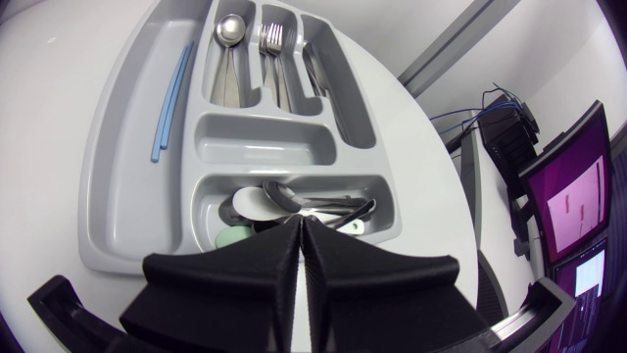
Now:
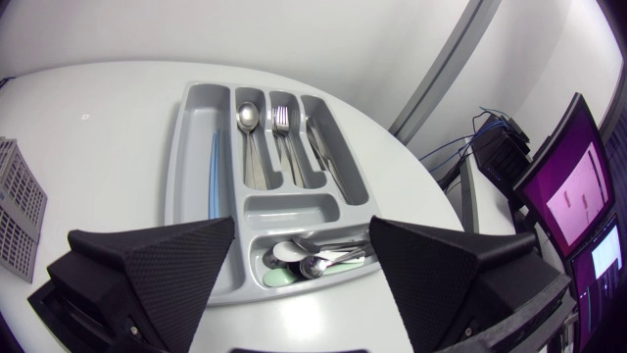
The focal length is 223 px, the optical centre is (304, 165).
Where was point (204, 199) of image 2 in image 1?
[153, 121]
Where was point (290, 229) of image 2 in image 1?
[262, 169]
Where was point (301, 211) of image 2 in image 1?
[281, 146]
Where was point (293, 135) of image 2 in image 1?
[285, 56]
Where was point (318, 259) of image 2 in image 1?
[301, 217]
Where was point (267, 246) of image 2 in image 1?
[227, 192]
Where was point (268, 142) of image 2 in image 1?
[251, 56]
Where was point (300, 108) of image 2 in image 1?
[298, 27]
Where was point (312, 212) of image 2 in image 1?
[296, 149]
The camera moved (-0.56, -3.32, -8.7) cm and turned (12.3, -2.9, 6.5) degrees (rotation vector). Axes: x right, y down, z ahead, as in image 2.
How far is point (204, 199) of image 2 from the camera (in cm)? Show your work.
In image 1: (153, 121)
Lens distortion: too large to triangulate
Depth ~ 27.6 cm
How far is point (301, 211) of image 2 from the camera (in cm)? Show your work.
In image 1: (281, 146)
Lens distortion: small
With the camera's turn undone = (281, 146) rotated by (-12.3, 2.9, -6.5) degrees = (293, 196)
Shift in y = 196 - 211 = -15 px
Pixels from centre = 196 - 165 = 31 px
Depth = (focal length * move down - pixels from centre * move ahead) / shift = (223 * (-3.32) - 31 * (-8.7)) / (-15) = (-740.36 - (-269.7)) / (-15) = -470.66 / (-15) = 31.4 cm
